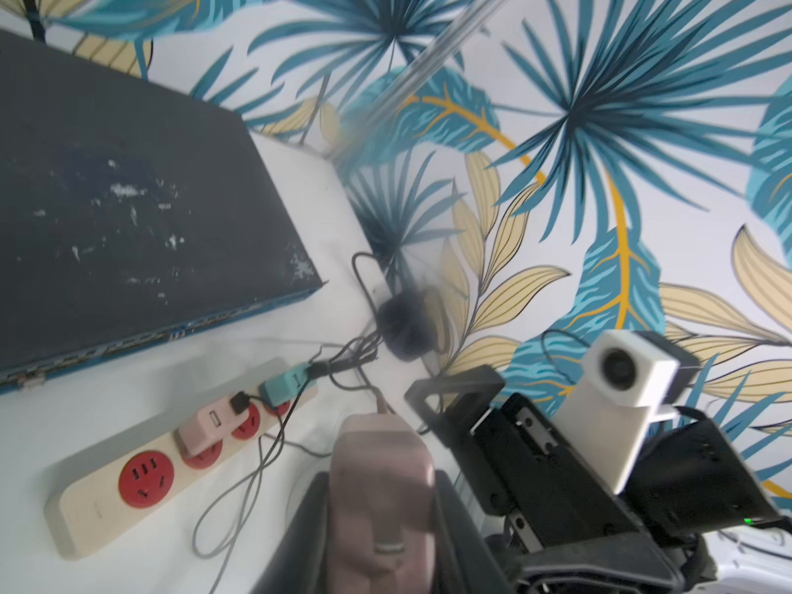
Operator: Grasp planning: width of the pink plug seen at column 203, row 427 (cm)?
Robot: About 2.8 cm
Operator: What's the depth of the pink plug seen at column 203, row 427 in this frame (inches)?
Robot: About 10.0 in
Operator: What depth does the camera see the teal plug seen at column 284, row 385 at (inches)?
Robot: About 13.0 in
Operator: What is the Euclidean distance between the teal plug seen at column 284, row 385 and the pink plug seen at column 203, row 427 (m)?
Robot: About 0.088 m
